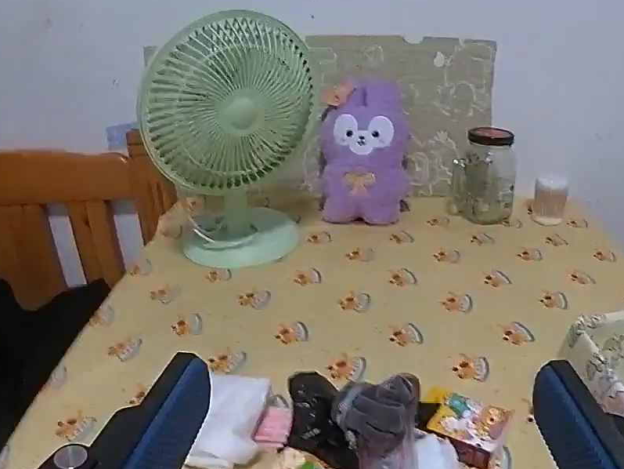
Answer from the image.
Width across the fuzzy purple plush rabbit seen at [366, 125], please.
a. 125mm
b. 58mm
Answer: a
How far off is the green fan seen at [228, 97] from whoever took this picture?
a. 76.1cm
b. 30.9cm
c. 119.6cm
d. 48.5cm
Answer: d
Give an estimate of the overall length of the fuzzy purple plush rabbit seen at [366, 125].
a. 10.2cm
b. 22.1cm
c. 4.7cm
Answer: b
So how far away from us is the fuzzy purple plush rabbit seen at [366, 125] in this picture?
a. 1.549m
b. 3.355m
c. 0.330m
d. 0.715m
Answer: d
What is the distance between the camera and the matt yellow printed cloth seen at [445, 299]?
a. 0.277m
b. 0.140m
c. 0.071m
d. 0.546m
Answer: d
